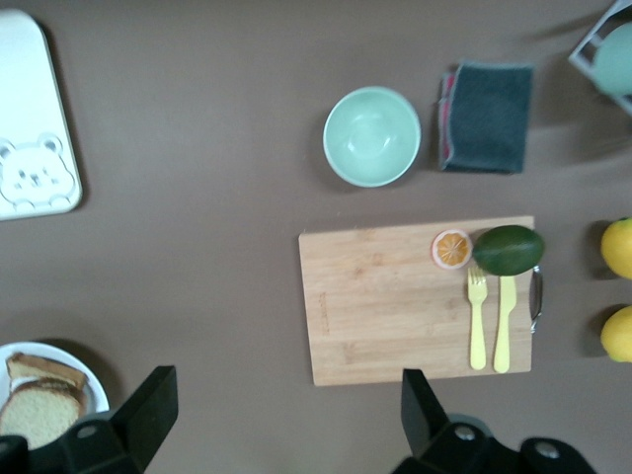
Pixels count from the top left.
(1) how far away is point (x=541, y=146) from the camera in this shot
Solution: 52.2 cm or so.
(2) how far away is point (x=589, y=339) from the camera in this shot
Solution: 56.9 cm or so.
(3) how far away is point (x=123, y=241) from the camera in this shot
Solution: 57.2 cm or so.
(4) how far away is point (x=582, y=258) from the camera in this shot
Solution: 54.7 cm or so.
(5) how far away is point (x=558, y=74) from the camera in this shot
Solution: 50.4 cm or so.
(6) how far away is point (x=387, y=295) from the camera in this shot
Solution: 55.3 cm or so.
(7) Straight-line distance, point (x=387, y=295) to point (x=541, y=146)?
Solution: They're about 29.6 cm apart.
